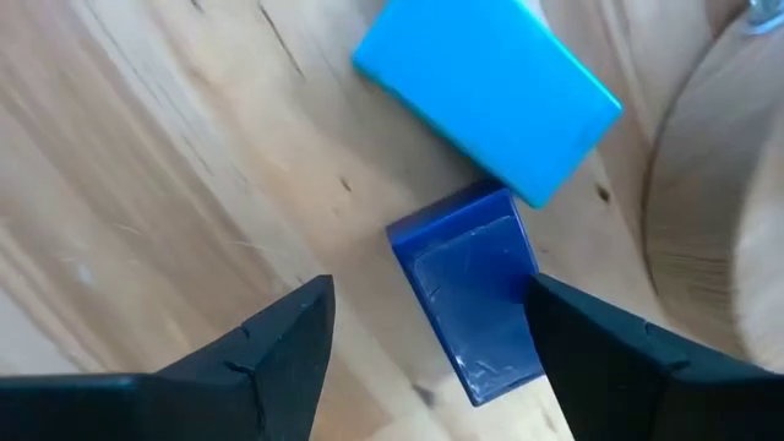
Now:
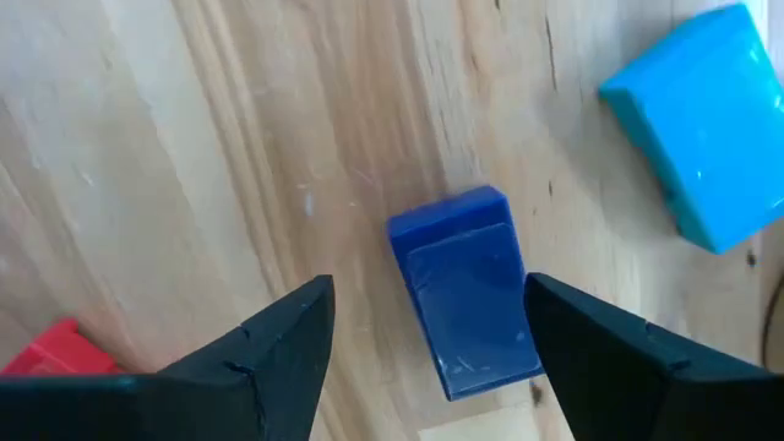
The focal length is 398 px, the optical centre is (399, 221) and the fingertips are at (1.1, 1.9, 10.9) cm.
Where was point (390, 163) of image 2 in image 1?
[153, 207]
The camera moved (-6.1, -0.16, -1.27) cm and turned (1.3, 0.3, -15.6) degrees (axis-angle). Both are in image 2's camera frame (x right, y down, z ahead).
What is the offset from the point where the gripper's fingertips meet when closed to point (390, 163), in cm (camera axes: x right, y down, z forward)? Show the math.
Same point in image 1: (153, 207)
Lens distortion: small
With the camera's turn undone = (153, 207) rotated by (-1.3, -0.3, 15.6) degrees = (162, 150)
Parallax in x = 162 - 390 = -228 px
Pixels from centre = 162 - 399 = -237 px
Depth = (focal length * move right - pixels from centre * move ahead) / parallax = (398 * (-6.1) - (-237) * (-1.27)) / (-228) = (-2427.8 - 300.99) / (-228) = -2728.79 / (-228) = 12.0 cm
Right of the camera = (x - centre x) * depth / focal length = (390 - 399) * 12.0 / 398 = -0.3 cm
Down from the camera = (y - centre y) * depth / focal length = (163 - 221) * 12.0 / 398 = -1.7 cm
From the fingertips = (right, down, depth) - fingertips = (-0.3, -1.7, 12.0) - (1.1, 1.9, 10.9) = (-1.4, -3.6, 1.1) cm
Between the fingers? no
